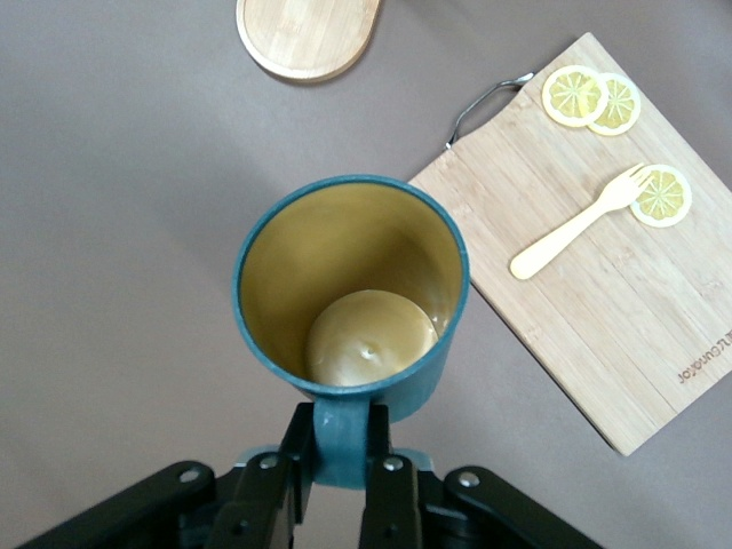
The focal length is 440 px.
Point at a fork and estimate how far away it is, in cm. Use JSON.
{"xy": [626, 188], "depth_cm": 41.2}
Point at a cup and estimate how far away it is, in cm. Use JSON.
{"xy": [349, 235], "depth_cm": 17.7}
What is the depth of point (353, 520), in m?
0.429
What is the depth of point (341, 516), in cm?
43.0
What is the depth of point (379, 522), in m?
0.088
